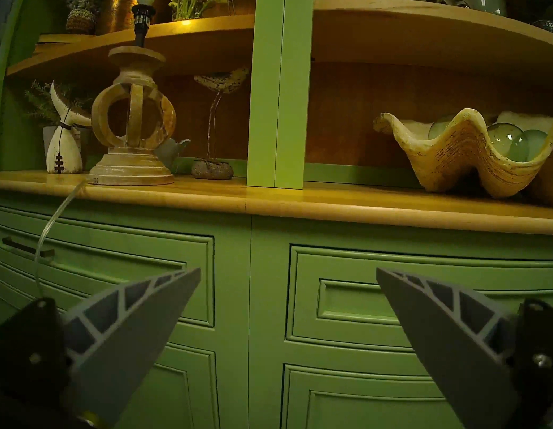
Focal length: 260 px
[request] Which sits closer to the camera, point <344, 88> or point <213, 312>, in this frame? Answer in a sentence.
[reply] Between point <344, 88> and point <213, 312>, the one more in the foreground is point <213, 312>.
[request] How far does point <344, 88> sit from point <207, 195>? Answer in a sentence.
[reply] Measured in 3D, the distance from point <207, 195> to point <344, 88> is 54 cm.
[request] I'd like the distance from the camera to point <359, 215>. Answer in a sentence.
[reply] The z-distance from the camera to point <359, 215> is 28 cm.
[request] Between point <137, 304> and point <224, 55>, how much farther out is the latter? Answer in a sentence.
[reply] In this image, point <224, 55> is behind point <137, 304> by roughly 48 cm.
